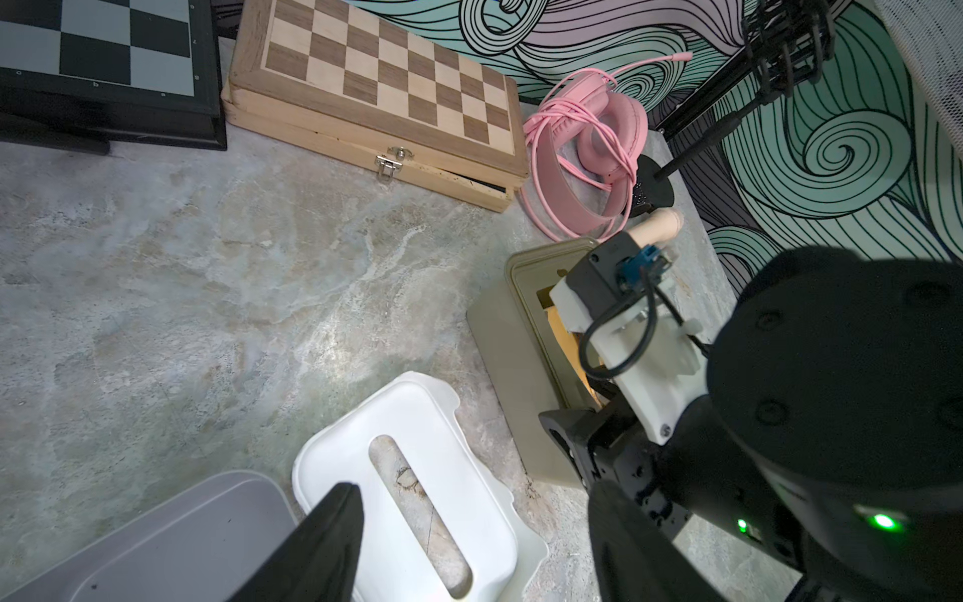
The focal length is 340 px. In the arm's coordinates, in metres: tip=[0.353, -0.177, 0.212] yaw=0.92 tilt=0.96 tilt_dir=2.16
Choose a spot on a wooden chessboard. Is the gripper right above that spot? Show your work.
Wooden chessboard: at (385, 78)
Going straight down, the gripper lands at: (365, 480)
Error right in the image: about -0.032 m (as if seen from straight overhead; perspective puts the point's pixel right of the landing spot)
Error up in the image: about 0.339 m
Image right, in the arm's axes = (cos(yaw), sin(yaw)) = (cos(0.92), sin(0.92)) = (0.606, 0.796)
Image up, in the arm's axes = (-sin(yaw), cos(yaw)) = (-0.796, 0.606)
Move = error right * image right + error up * image up = -0.032 * (0.606, 0.796) + 0.339 * (-0.796, 0.606) = (-0.289, 0.180) m
Goal = tip + move = (0.353, -0.177) + (-0.289, 0.180) = (0.064, 0.003) m
Length of the move = sqrt((-0.289)^2 + 0.180^2) = 0.340 m
Lined up (within 0.02 m)? 0.340 >= 0.02, so no
